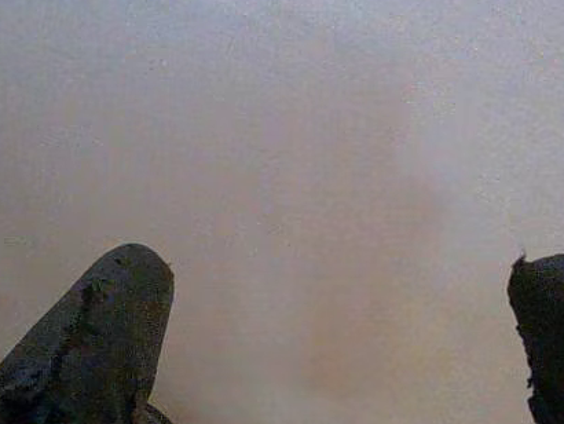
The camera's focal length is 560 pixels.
Tell me how far into the scene pixel (451, 227) sits, measured from the camera. Answer in cm. Say it as you would aloud.
thirty-two centimetres

Give me the range from the camera to pixel (179, 15). Answer in cm. Say it as you would aloud.
thirty centimetres

Depth to pixel (363, 19), please. Answer in cm. Say it as you would aloud.
twenty-six centimetres

